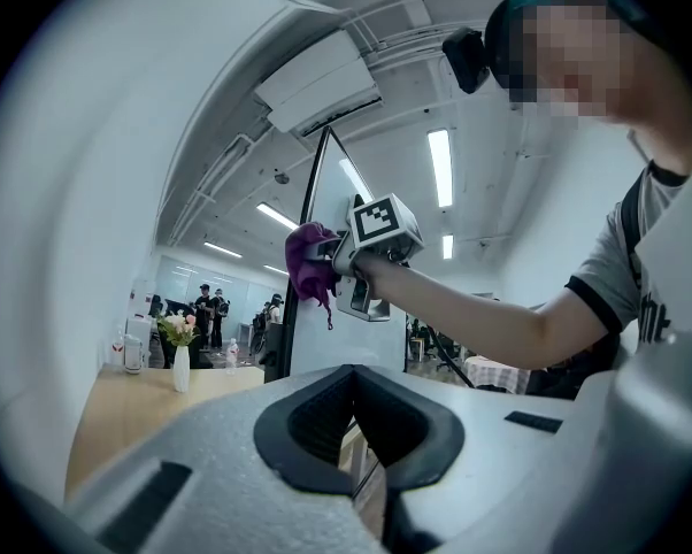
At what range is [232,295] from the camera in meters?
4.639

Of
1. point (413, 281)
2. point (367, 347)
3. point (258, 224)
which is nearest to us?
point (413, 281)

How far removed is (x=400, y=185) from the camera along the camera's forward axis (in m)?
2.701

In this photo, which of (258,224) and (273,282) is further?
(273,282)

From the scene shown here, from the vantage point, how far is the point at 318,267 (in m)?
0.288

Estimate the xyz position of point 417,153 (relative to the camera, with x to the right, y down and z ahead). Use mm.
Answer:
(989, -1737, 2032)

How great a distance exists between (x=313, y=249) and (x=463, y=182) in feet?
10.338

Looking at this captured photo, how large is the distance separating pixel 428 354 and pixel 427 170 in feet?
17.491

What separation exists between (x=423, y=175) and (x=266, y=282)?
203.04 inches

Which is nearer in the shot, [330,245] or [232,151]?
[330,245]

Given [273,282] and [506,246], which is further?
[273,282]

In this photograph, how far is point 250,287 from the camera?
16.303ft

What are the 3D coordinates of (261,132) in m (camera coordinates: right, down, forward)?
(-0.878, -1.495, 1.406)

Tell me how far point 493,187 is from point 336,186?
3.248 m

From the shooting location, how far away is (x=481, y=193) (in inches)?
93.78

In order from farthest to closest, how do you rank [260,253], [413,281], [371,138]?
[260,253] > [371,138] > [413,281]

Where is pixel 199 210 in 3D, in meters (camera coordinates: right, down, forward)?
(-2.679, -1.221, 2.546)

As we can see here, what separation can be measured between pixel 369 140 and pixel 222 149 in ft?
7.012

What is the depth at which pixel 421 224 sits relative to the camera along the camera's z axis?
12.065 feet

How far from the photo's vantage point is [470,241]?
12.258 ft

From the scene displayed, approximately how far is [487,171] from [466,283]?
332.9 centimetres

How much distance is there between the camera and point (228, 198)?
323.8 centimetres

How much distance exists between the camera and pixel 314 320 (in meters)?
0.349
